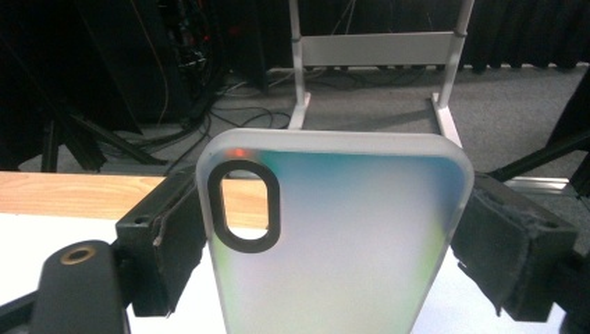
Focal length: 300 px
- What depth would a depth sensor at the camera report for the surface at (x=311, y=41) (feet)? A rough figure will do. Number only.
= 5
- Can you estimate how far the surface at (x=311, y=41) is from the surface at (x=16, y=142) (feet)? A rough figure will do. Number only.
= 4
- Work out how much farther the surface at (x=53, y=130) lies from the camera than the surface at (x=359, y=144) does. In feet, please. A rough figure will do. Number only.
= 4
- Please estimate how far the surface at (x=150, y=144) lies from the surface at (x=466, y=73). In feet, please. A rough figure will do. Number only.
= 6
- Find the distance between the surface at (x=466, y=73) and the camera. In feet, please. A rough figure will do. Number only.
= 6
